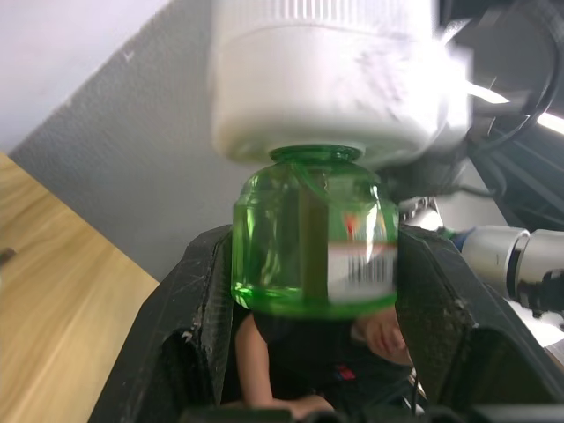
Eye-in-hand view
Operator: Give me the depth of the green liquid bottle at 314,242. Report lengths in meters.
Robot: 0.075 metres
Operator: Out of the spot at 269,122 and the spot at 91,258, which is closer in?
Robot: the spot at 269,122
Operator: Find the distance between the green liquid bottle at 314,242 and the spot at 91,258. Report lengths in meters.
Robot: 0.403 metres
Operator: Of the spot at 26,256 and the spot at 354,84, which one is farther from the camera?
Robot: the spot at 26,256
Operator: depth from camera for the spot at 274,93
Report lengths in meters.
Robot: 0.068 metres
Operator: How far back from the lens is the spot at 313,170 in meters?
Robot: 0.077 metres
Operator: At what distance from the camera does the spot at 248,85 appear in meters?
Robot: 0.070 metres
